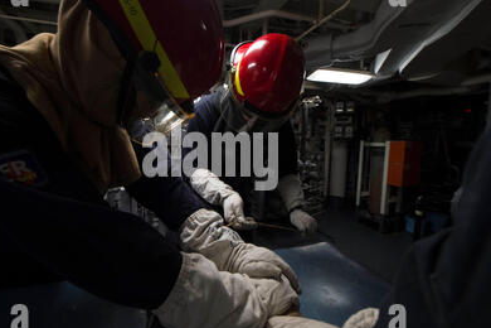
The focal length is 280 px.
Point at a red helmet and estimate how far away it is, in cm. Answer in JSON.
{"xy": [268, 73], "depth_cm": 99.6}
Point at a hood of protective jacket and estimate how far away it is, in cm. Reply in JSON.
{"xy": [74, 90], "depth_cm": 56.8}
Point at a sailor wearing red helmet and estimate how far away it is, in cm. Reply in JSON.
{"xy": [256, 112], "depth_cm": 102.4}
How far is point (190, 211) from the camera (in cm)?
80.8
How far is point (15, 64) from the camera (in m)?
0.515
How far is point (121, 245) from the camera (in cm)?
48.2
